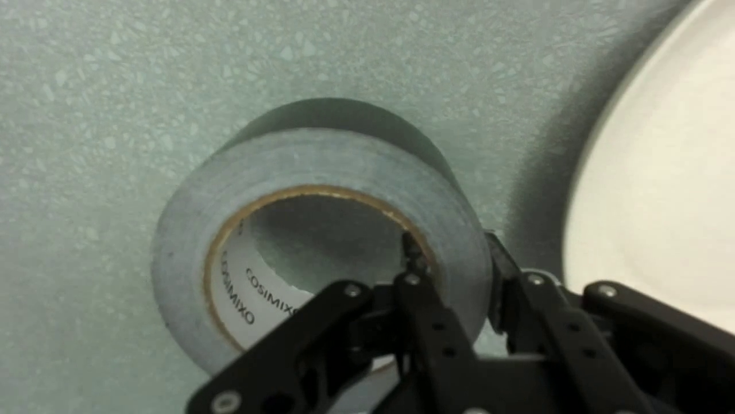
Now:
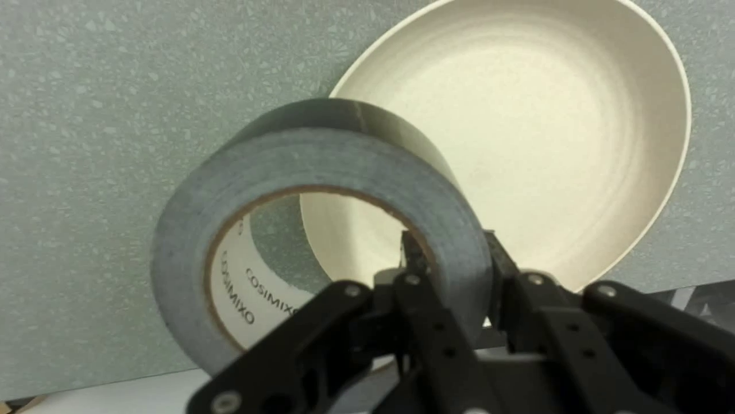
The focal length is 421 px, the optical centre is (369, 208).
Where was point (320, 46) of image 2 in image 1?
[580, 31]
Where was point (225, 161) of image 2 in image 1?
moved
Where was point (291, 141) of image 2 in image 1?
moved
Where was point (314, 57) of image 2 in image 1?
[571, 48]
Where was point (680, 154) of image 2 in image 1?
out of view
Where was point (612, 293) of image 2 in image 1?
on the gripper
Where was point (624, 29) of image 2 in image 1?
out of view
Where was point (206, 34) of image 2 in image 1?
[434, 41]
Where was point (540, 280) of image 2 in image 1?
on the gripper
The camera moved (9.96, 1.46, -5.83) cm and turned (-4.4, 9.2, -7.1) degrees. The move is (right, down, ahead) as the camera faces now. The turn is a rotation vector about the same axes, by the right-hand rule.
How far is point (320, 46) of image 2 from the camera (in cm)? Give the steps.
In image 1: (580, 31)
Lens distortion: small
Corrected for the turn = (580, 31) rotated by (4.4, -9.2, 7.1) degrees = (527, 28)
Parallax in x = 527 - 320 = 207 px
Pixels from centre = 527 - 369 = 158 px
Depth = (focal length * move right - pixels from centre * move ahead) / parallax = (421 * 9.96 - 158 * (-5.83)) / 207 = (4193.16 - (-921.14)) / 207 = 5114.3 / 207 = 24.7 cm
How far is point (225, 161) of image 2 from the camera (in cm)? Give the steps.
In image 1: it moved, so can't triangulate
Depth: about 12.2 cm
